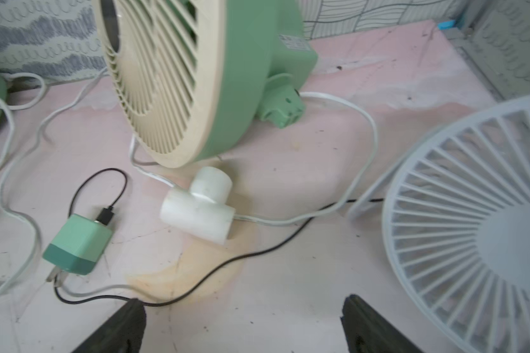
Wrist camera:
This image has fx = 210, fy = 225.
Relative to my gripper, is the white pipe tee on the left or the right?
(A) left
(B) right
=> A
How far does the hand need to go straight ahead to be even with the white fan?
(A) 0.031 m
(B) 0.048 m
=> A
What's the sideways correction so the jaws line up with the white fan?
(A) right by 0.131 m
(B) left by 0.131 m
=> A
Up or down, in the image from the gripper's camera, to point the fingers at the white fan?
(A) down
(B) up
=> B
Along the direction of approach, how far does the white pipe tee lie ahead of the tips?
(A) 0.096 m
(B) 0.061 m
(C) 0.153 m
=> A
